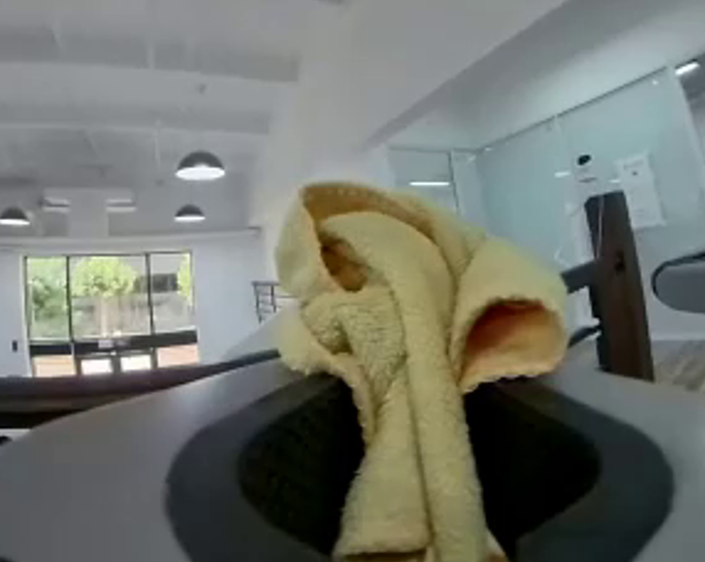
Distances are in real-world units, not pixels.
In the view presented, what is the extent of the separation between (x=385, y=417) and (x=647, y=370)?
1.787 metres

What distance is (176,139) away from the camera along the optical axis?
15.991 ft

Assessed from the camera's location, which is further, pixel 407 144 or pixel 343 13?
pixel 407 144

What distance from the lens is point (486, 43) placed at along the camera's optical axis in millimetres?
1566

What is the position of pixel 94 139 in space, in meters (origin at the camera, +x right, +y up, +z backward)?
(-3.742, 1.759, -4.608)

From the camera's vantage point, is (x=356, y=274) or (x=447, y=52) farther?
(x=447, y=52)

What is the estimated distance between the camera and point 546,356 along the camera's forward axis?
89 millimetres

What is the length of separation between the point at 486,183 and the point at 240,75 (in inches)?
125.86

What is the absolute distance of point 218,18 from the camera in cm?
297.0

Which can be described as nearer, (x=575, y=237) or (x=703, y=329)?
(x=703, y=329)

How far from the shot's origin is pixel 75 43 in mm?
2903

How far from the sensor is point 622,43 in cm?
226.5

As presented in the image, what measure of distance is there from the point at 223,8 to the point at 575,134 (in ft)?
12.145

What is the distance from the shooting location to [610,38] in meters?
2.347

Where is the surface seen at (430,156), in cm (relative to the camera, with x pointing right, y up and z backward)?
(88.7, 141.4, -404.8)

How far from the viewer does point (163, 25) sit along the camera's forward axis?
9.664ft

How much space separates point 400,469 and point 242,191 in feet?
21.646

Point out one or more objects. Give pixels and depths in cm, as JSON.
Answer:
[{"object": "yellow cloth", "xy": [403, 351], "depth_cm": 9.7}]
